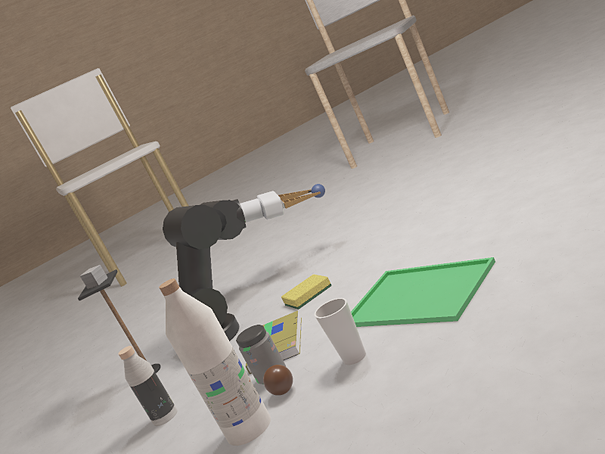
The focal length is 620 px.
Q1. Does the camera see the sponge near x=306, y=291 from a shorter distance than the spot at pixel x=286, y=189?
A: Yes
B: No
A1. A

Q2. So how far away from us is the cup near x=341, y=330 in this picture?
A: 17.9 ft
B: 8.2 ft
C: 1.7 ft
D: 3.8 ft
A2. D

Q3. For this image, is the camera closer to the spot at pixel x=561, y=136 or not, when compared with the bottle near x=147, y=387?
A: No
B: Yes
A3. A

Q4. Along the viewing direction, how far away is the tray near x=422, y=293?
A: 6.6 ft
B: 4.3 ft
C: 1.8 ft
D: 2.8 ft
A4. B

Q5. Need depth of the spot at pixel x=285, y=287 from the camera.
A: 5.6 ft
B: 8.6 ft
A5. A

